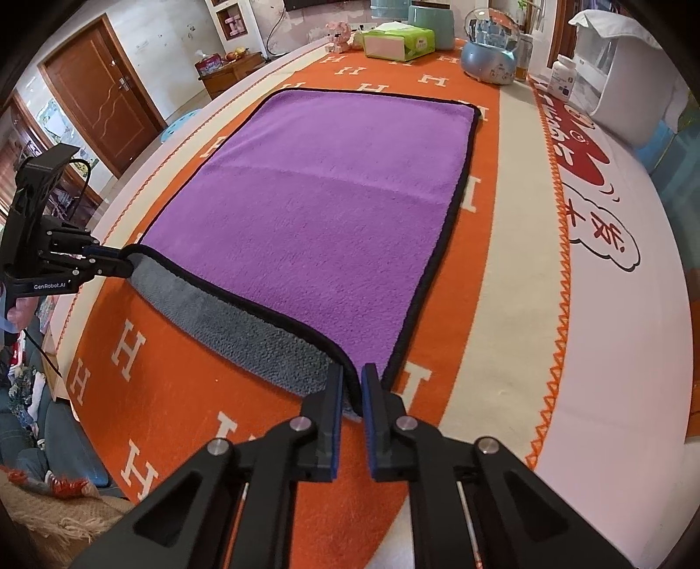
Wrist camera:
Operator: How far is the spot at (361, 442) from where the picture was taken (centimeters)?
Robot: 13.9 cm
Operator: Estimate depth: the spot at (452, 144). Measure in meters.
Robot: 0.220 m
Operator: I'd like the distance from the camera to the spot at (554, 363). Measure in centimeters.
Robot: 13.9 cm
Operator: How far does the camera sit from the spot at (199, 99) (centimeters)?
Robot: 227.6 cm
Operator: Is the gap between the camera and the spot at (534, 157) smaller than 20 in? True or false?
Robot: true
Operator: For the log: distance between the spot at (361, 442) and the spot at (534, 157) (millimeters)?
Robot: 323 mm
